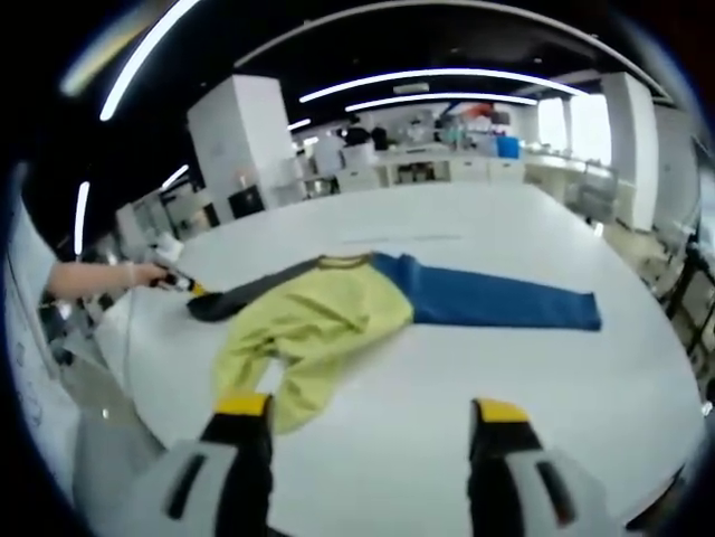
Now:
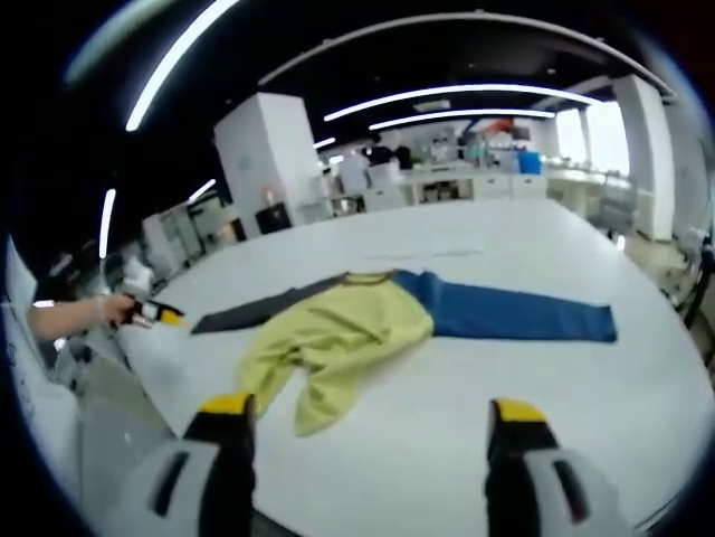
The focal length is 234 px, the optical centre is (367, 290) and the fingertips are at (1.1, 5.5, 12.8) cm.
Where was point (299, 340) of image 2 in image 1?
[275, 330]
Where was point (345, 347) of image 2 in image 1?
[322, 336]
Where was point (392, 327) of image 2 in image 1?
[370, 314]
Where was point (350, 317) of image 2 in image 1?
[326, 303]
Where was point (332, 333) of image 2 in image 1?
[308, 322]
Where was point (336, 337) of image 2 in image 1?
[313, 325]
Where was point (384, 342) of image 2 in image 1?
[363, 331]
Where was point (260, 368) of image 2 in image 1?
[236, 361]
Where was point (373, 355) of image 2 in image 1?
[352, 345]
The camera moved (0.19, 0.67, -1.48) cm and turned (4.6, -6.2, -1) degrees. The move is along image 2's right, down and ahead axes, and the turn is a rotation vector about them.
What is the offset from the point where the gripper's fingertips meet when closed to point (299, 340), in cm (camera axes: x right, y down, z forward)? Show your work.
Same point in image 1: (275, 330)
Lens distortion: small
Without the rotation = (275, 330) rotated by (-4.6, 6.2, 1) degrees = (301, 346)
Shift in y = 346 − 340 = 6 px, too small to triangulate
Estimated depth ≈ 35.1 cm
Right of the camera ≈ -10.6 cm
Down from the camera ≈ 7.9 cm
From the fingertips = (right, down, depth) − fingertips = (-10.6, 7.9, 35.1) − (1.1, 5.5, 12.8) = (-11.7, 2.4, 22.3) cm
Between the fingers? no
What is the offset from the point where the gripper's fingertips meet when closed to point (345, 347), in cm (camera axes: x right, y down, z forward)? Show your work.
Same point in image 1: (322, 336)
Lens distortion: small
Without the rotation = (322, 336) rotated by (-4.6, 6.2, 1) degrees = (346, 354)
Shift in y = 354 − 347 = 7 px, too small to triangulate
Estimated depth ≈ 33.1 cm
Right of the camera ≈ -3.2 cm
Down from the camera ≈ 8.3 cm
From the fingertips = (right, down, depth) − fingertips = (-3.2, 8.3, 33.1) − (1.1, 5.5, 12.8) = (-4.3, 2.8, 20.3) cm
Between the fingers? no
